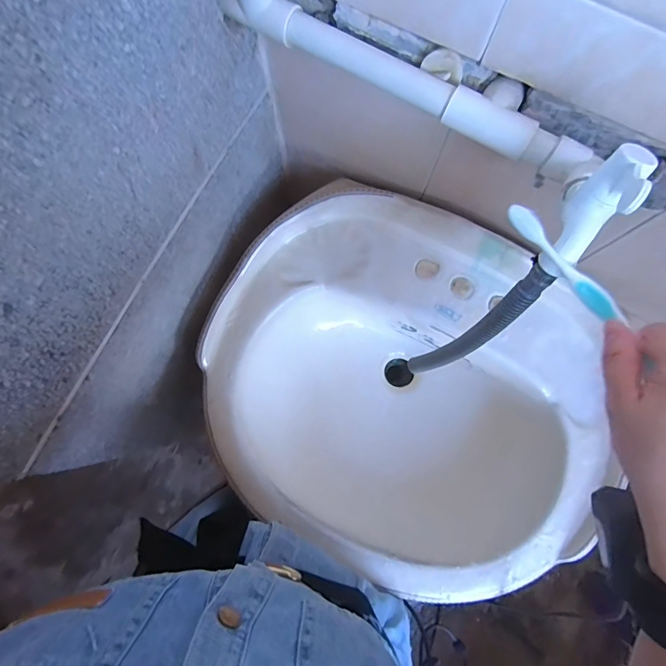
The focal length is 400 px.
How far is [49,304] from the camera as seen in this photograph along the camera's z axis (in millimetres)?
313

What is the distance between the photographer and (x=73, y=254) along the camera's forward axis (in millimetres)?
311

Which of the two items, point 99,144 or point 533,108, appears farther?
point 533,108

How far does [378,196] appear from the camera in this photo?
0.504 m

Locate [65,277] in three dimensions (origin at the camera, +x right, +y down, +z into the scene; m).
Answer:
(-0.211, -0.044, 0.314)

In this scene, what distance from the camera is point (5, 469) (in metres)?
0.352

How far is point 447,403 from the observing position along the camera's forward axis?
0.623 meters

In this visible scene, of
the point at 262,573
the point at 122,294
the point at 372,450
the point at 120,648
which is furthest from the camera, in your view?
the point at 372,450

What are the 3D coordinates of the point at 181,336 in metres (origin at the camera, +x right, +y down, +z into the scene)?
(-0.208, 0.005, 0.548)

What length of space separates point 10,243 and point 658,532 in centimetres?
42.6

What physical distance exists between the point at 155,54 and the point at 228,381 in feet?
1.145

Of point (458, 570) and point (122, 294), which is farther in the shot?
point (458, 570)

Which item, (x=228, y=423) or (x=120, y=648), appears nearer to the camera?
(x=120, y=648)

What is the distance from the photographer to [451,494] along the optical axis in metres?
0.584

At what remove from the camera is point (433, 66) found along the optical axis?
0.324m

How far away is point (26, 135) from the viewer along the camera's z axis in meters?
0.236

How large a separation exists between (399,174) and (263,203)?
211mm

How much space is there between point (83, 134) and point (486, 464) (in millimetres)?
585

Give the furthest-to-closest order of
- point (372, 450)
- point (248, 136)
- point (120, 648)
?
1. point (372, 450)
2. point (248, 136)
3. point (120, 648)

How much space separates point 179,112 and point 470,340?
1.102ft

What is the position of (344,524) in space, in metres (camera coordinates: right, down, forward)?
(0.018, 0.302, 0.628)

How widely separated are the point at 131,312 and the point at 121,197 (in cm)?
13.0

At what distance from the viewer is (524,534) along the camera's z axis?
49.6 centimetres
